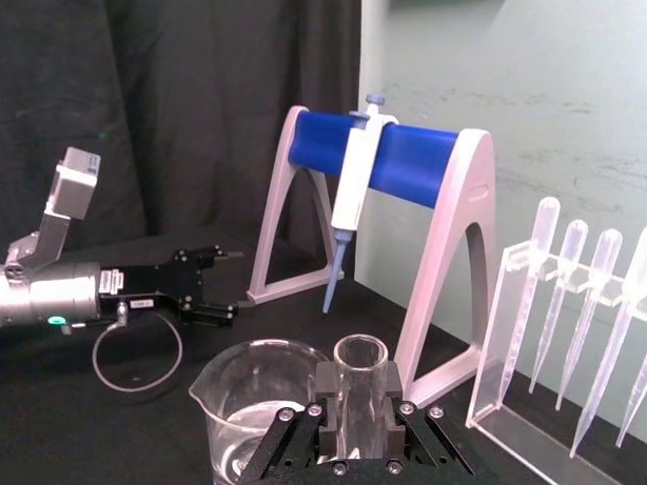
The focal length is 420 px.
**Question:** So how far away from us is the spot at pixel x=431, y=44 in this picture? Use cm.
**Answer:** Its depth is about 79.7cm.

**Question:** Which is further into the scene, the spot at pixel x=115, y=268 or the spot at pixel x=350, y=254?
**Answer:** Probably the spot at pixel x=350, y=254.

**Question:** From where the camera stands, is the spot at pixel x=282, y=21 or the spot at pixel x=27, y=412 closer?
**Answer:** The spot at pixel x=27, y=412 is closer.

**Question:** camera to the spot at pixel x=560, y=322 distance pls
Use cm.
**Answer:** It's 71.8cm away.

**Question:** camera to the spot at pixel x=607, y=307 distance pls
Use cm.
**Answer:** Around 65.2cm.

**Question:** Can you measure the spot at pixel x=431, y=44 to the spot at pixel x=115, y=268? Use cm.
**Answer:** About 69.6cm.

